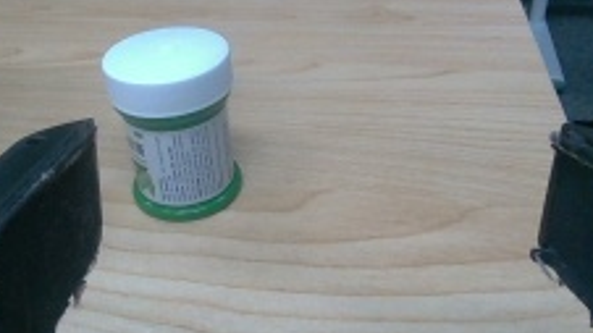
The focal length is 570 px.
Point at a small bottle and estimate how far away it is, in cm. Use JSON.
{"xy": [166, 66], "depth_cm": 17.0}
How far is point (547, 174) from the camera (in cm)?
20.1
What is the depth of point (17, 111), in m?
0.260
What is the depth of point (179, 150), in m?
0.180
